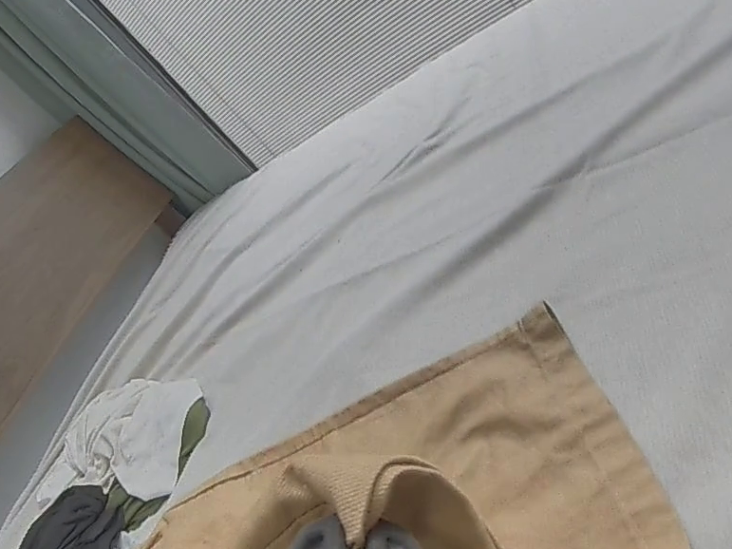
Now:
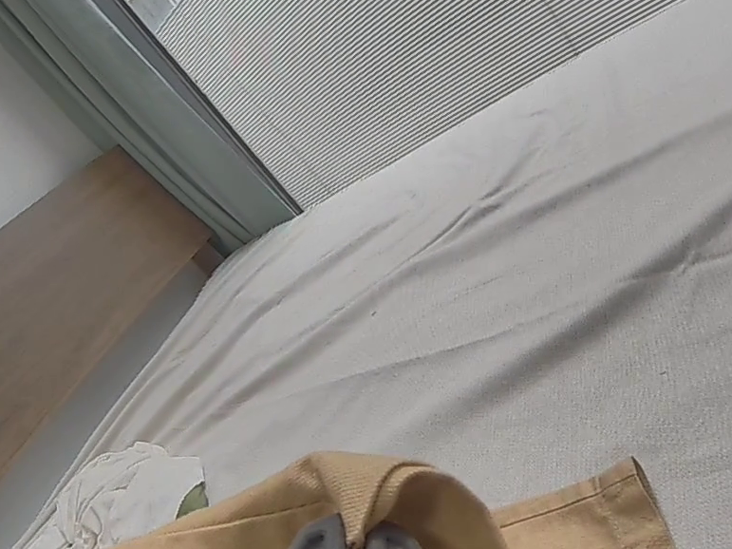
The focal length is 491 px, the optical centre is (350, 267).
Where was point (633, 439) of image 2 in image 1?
[545, 293]
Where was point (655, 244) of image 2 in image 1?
[561, 161]
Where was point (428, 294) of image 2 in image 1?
[384, 219]
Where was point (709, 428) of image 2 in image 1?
[599, 279]
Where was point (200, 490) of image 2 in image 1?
[201, 404]
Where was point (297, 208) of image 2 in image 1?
[253, 165]
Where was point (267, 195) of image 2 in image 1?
[222, 154]
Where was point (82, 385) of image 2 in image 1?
[63, 345]
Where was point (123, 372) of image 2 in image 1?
[100, 332]
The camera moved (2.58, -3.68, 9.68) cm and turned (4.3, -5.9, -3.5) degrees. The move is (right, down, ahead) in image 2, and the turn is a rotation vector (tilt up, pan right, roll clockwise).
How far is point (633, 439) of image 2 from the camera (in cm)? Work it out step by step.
Same point in image 1: (545, 293)
Lens distortion: too large to triangulate
Depth: about 23.4 cm
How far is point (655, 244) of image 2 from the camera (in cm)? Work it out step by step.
Same point in image 1: (561, 161)
Lens distortion: too large to triangulate
Depth: about 32.5 cm
